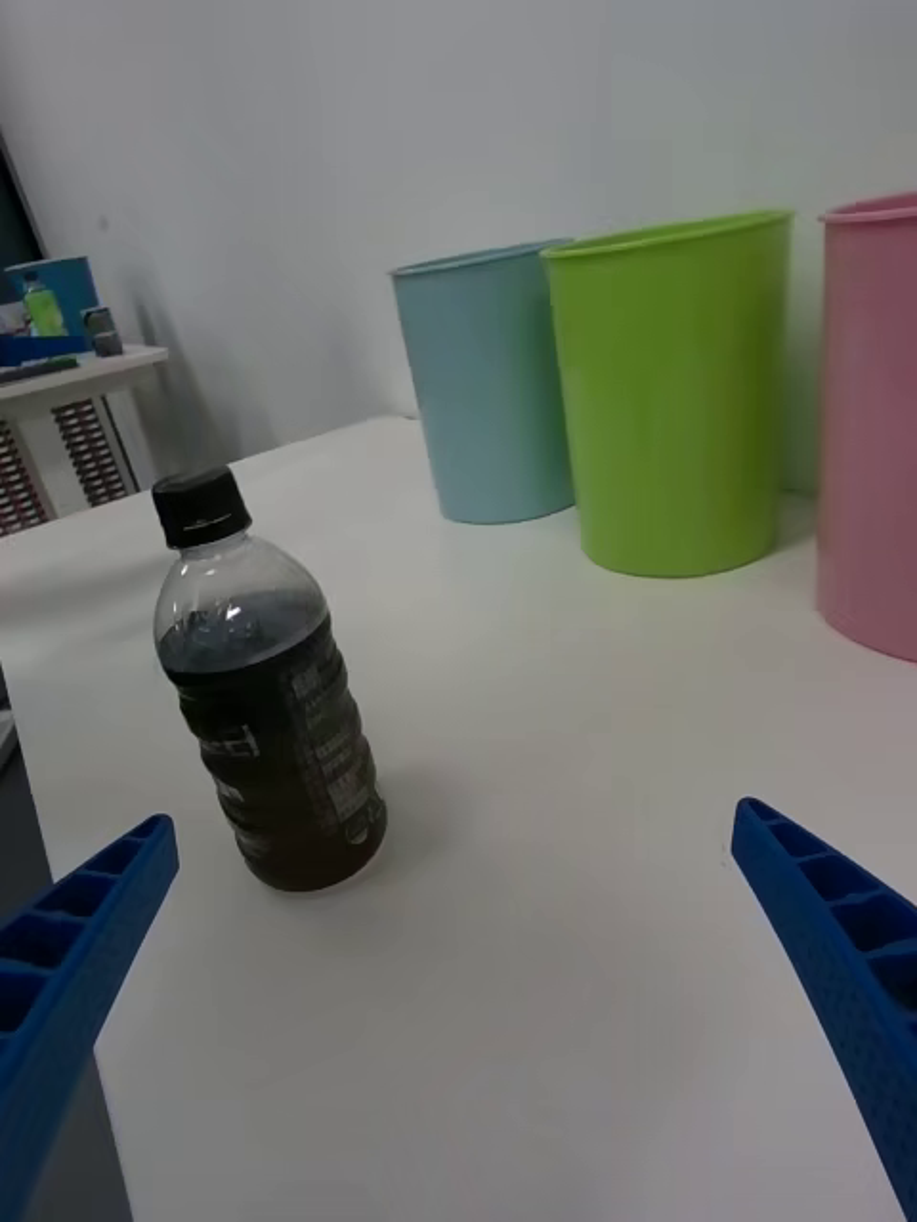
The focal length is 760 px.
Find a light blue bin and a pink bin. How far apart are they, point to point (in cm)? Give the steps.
Light blue bin: pixel (482, 358), depth: about 61.4 cm
Pink bin: pixel (868, 516), depth: about 39.2 cm
Offset across the image: about 25.0 cm
Depth offset = 61.4 - 39.2 = 22.2 cm
Distance = sqrt(offset across the image^2 + depth offset^2) = sqrt(25.0^2 + 22.2^2) = 33.4 cm
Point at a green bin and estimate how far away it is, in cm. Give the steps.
Position in the image: (673, 371)
Edge pixels: (566, 415), (780, 386)
Apparent size = sqrt((780 - 566)^2 + (415 - 386)^2) = 216 px
True size: about 14.1 cm
Distance = focal length * true size / apparent size = 760 * 14.1 / 216 = 49.6 cm
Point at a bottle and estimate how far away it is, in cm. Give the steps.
Position in the image: (249, 652)
Edge pixels: (180, 702), (339, 655)
Apparent size = sqrt((339 - 180)^2 + (702 - 655)^2) = 166 px
True size: about 6.4 cm
Distance = focal length * true size / apparent size = 760 * 6.4 / 166 = 29.3 cm
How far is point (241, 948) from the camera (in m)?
0.310
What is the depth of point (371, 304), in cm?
107.3
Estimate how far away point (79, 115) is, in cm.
183.5
